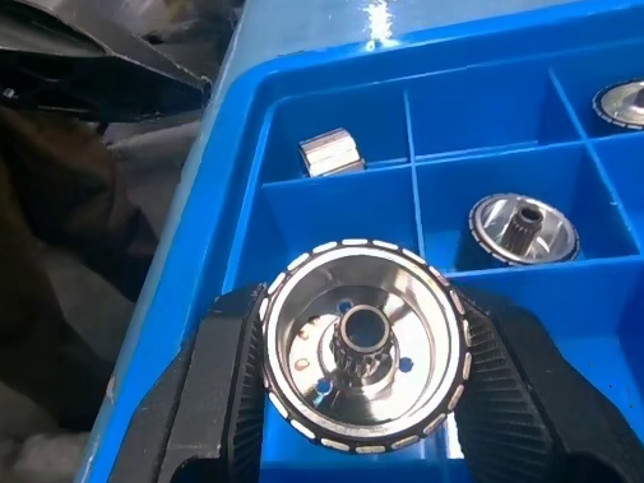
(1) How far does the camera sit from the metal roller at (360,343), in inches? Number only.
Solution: 3.4
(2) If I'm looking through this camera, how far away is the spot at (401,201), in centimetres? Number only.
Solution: 18.2
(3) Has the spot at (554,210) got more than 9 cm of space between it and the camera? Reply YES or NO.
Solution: YES.
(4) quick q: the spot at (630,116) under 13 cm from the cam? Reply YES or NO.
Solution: NO.
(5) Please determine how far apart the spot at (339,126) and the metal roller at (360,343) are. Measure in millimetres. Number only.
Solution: 140
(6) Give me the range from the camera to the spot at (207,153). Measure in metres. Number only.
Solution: 0.174
